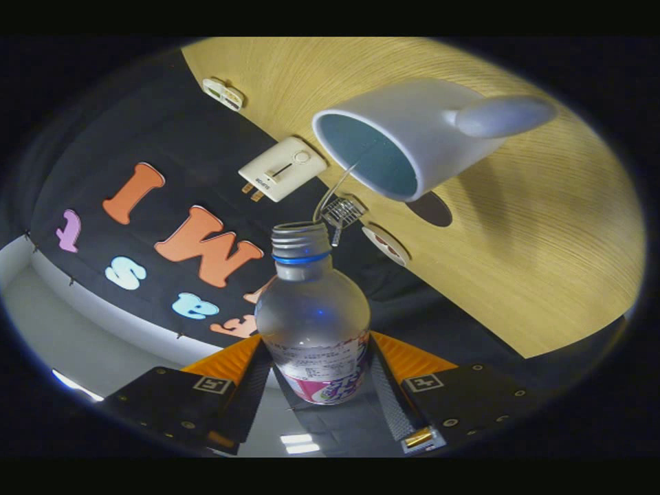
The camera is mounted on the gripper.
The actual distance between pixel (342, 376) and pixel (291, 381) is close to 3.5 centimetres.
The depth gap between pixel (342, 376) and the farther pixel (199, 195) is 55.7 centimetres.
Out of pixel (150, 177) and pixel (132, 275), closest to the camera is pixel (150, 177).
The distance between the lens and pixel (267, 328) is 10.5 centimetres.
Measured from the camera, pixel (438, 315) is 113.5 centimetres away.
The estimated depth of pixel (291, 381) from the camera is 11.9 centimetres.
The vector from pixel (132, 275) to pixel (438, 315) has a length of 158.5 centimetres.
